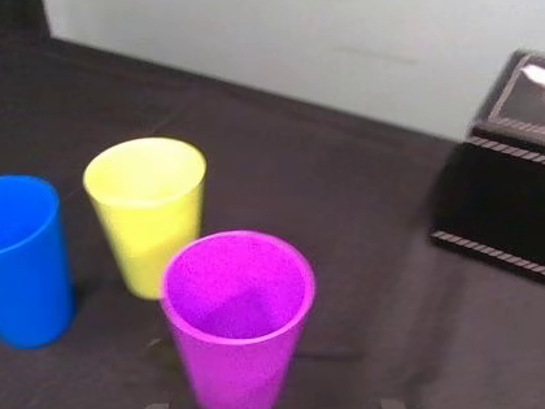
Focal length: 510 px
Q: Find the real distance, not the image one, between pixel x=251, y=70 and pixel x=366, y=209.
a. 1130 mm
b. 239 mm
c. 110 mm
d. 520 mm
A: d
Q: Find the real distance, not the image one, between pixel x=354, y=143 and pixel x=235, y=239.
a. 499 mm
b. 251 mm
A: b
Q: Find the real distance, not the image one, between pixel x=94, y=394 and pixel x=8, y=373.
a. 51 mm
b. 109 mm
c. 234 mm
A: a
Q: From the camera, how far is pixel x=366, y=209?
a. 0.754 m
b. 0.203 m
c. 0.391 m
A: c
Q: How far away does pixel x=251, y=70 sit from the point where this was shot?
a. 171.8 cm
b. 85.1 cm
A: b
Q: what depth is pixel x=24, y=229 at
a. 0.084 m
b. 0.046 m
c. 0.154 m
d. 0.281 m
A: d
